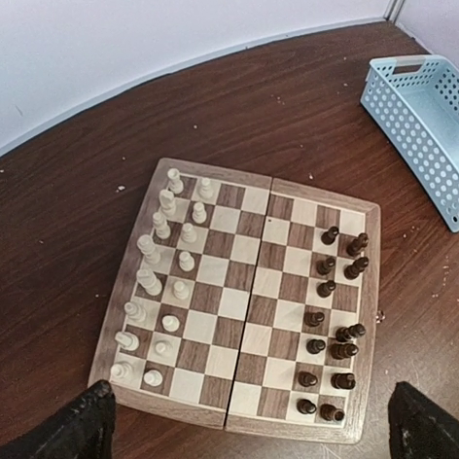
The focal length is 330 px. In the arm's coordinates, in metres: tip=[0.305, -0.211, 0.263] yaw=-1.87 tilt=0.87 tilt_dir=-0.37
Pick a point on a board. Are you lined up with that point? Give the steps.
Board: pixel (233, 362)
Where the gripper would land if lowered vertically: (233, 388)
Offset right in the picture ≈ 0.000 m
Offset up in the picture ≈ 0.027 m
Picture right, in the arm's axes = (cos(yaw), sin(yaw)) = (cos(-1.87), sin(-1.87)) = (-0.295, -0.956)
Picture up, in the arm's axes = (-sin(yaw), cos(yaw)) = (0.956, -0.295)
Move = offset right × picture right + offset up × picture up = 0.000 × (-0.295, -0.956) + 0.027 × (0.956, -0.295) = (0.026, -0.008) m
New position = tip + move = (0.305, -0.211) + (0.026, -0.008) = (0.331, -0.219) m
Length of the move = √(0.026² + (-0.008)²) = 0.027 m
Lined up (within 0.02 m)? 0.027 ≥ 0.02, so no
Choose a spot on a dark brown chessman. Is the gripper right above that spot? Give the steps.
Dark brown chessman: pixel (359, 244)
Where the gripper would land if lowered vertically: (233, 388)
Offset right in the picture ≈ 0.131 m
Offset up in the picture ≈ 0.146 m
Picture right, in the arm's axes = (cos(yaw), sin(yaw)) = (cos(-1.87), sin(-1.87)) = (-0.295, -0.956)
Picture up, in the arm's axes = (-sin(yaw), cos(yaw)) = (0.956, -0.295)
Move = offset right × picture right + offset up × picture up = 0.131 × (-0.295, -0.956) + 0.146 × (0.956, -0.295) = (0.101, -0.168) m
New position = tip + move = (0.305, -0.211) + (0.101, -0.168) = (0.406, -0.379) m
Length of the move = √(0.101² + (-0.168)²) = 0.196 m
Lined up (within 0.02 m)? 0.196 ≥ 0.02, so no
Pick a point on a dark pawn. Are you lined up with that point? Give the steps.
Dark pawn: pixel (352, 271)
Where the gripper would land if lowered vertically: (233, 388)
Offset right in the picture ≈ 0.124 m
Offset up in the picture ≈ 0.120 m
Picture right, in the arm's axes = (cos(yaw), sin(yaw)) = (cos(-1.87), sin(-1.87)) = (-0.295, -0.956)
Picture up, in the arm's axes = (-sin(yaw), cos(yaw)) = (0.956, -0.295)
Move = offset right × picture right + offset up × picture up = 0.124 × (-0.295, -0.956) + 0.120 × (0.956, -0.295) = (0.078, -0.154) m
New position = tip + move = (0.305, -0.211) + (0.078, -0.154) = (0.383, -0.365) m
Length of the move = √(0.078² + (-0.154)²) = 0.173 m
Lined up (within 0.02 m)? 0.173 ≥ 0.02, so no
